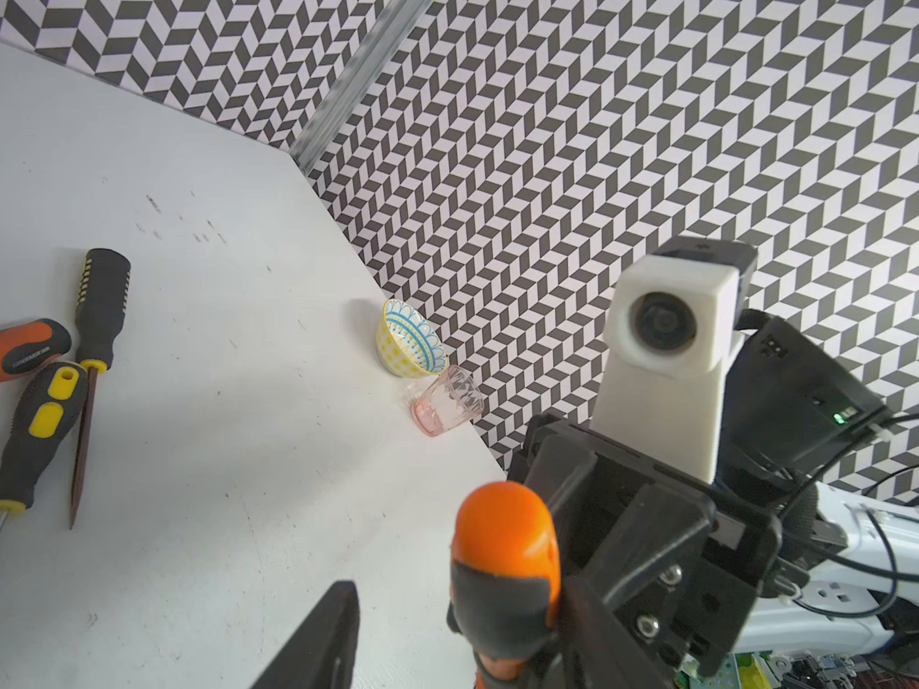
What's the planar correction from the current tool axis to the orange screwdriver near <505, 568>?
1.3 cm to the right / 2.1 cm up

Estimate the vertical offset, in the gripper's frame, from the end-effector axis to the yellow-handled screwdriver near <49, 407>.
3.0 cm down

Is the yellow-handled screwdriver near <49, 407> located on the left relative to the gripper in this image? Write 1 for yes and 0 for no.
1

